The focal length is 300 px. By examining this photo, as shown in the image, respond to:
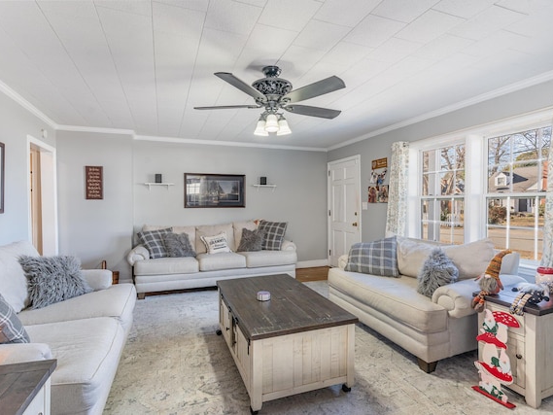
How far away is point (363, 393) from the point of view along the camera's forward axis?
199 centimetres

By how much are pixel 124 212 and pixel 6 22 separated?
3120mm

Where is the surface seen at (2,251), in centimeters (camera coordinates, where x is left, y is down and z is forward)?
(210, 34, 229)

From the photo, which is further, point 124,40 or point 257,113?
point 257,113

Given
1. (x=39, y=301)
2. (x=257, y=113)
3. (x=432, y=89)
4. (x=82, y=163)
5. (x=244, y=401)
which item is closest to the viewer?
(x=244, y=401)

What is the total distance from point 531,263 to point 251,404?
285 centimetres

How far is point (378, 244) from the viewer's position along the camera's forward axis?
3330mm

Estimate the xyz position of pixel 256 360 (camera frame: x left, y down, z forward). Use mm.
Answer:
(122, 915, 1786)

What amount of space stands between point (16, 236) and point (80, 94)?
1.58 metres

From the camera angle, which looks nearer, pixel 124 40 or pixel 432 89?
pixel 124 40

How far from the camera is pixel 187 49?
6.87 ft

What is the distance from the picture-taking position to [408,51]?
2161mm

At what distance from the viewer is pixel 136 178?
494cm

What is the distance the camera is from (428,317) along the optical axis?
2162 millimetres

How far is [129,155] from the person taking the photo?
461 centimetres

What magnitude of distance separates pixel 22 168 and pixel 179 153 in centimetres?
228

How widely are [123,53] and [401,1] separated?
6.12 feet

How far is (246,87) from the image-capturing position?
2172 millimetres

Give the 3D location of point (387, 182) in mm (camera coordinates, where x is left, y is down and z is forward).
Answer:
(-1626, -371, 4372)

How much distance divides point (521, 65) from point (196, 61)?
2580 millimetres

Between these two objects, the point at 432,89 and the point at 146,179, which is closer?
the point at 432,89

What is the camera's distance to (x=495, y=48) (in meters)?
2.11

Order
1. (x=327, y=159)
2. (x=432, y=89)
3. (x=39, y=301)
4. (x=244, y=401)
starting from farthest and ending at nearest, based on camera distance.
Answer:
(x=327, y=159) → (x=432, y=89) → (x=39, y=301) → (x=244, y=401)
